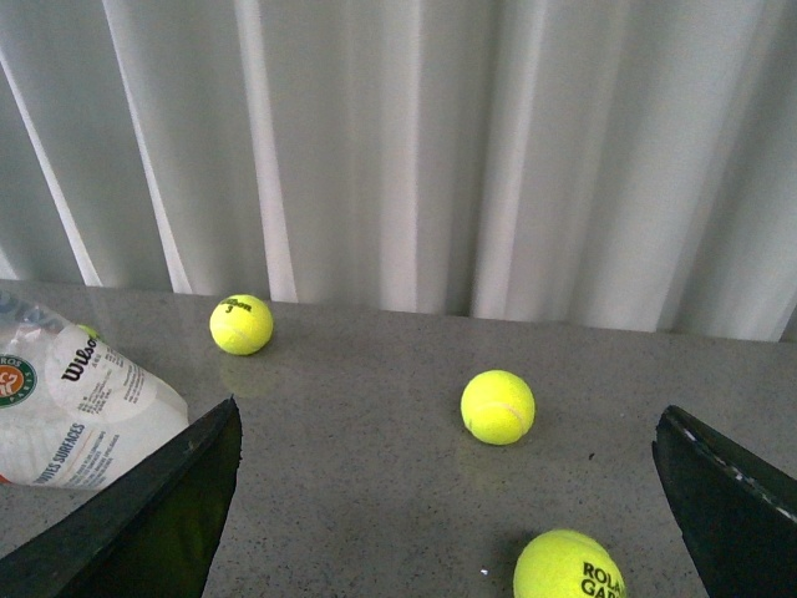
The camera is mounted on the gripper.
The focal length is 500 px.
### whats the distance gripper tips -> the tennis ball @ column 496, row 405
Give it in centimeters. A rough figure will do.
Close to 36 cm.

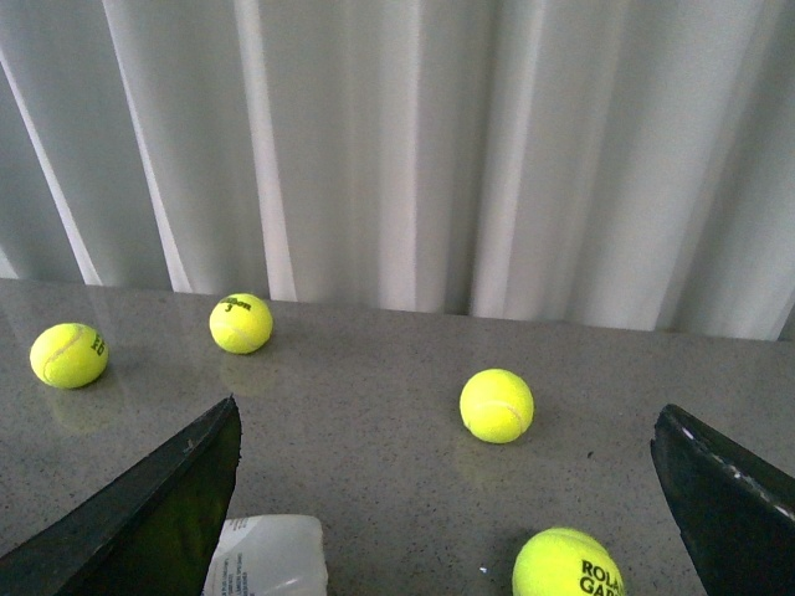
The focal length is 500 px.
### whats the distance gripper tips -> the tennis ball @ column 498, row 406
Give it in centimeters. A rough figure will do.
Close to 36 cm.

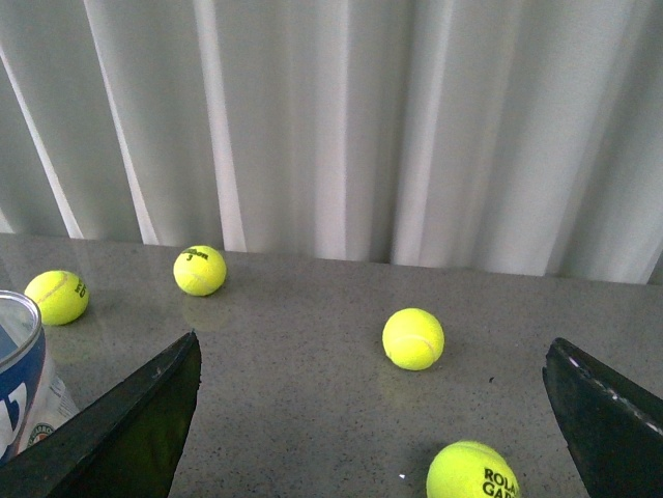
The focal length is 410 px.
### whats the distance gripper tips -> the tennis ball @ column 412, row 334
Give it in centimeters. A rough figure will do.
Close to 36 cm.

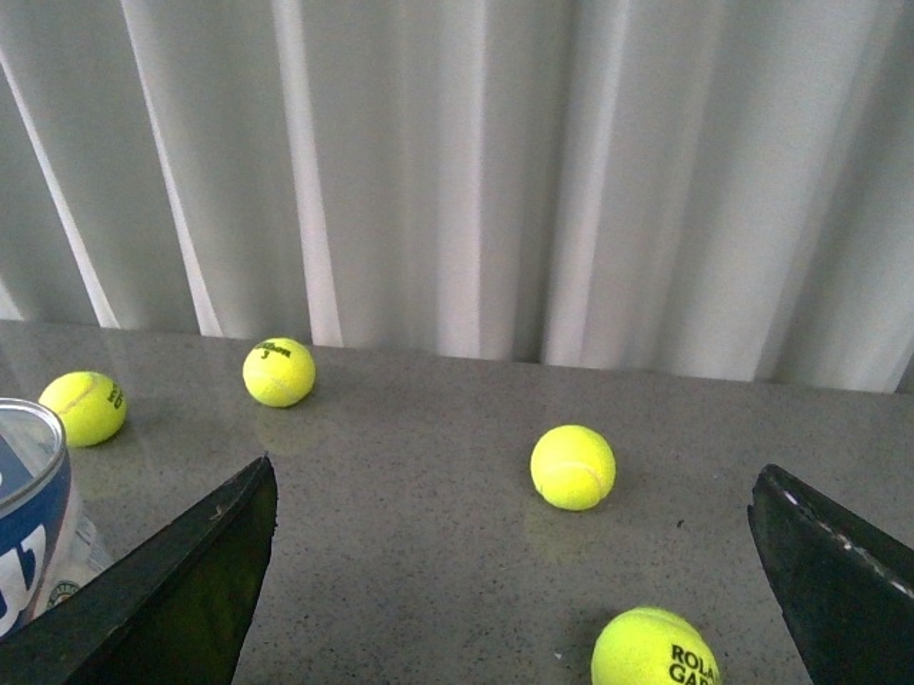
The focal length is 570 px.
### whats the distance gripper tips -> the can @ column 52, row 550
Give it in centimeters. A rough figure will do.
Close to 22 cm.

